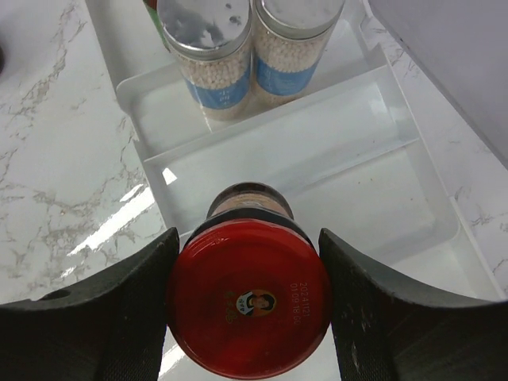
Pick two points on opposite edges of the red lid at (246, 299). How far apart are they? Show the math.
Physical size ≈ 6.1 cm
Opposite edges: (167, 299), (330, 299)
Size in pixels = 330 − 167 = 163 px
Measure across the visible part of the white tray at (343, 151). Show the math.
Physical size ≈ 27.1 cm
Opposite edges: (161, 213), (403, 96)
Size in pixels = √((403 − 161)² + (213 − 96)²) = 269 px
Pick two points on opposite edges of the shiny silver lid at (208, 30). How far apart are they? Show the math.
Physical size ≈ 5.2 cm
Opposite edges: (163, 30), (249, 30)
Size in pixels = 249 − 163 = 86 px
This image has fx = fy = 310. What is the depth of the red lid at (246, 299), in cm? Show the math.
Depth = focal length × physical size ÷ size in pixels = 310 × 6.1 ÷ 163 = 11.6 cm
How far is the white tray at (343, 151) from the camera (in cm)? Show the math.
Depth = focal length × physical size ÷ size in pixels = 310 × 27.1 ÷ 269 = 31.2 cm
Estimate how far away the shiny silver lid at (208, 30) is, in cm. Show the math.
Depth = focal length × physical size ÷ size in pixels = 310 × 5.2 ÷ 86 = 18.7 cm
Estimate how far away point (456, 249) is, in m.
0.322
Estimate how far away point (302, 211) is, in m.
0.329
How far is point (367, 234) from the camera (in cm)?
33.0
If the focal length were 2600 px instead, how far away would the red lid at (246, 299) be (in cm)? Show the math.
Depth = focal length × physical size ÷ size in pixels = 2600 × 6.1 ÷ 163 = 97.3 cm
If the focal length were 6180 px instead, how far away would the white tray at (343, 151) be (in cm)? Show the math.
Depth = focal length × physical size ÷ size in pixels = 6180 × 27.1 ÷ 269 = 622.6 cm
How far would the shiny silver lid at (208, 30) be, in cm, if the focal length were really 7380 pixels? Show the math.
Depth = focal length × physical size ÷ size in pixels = 7380 × 5.2 ÷ 86 = 446.2 cm
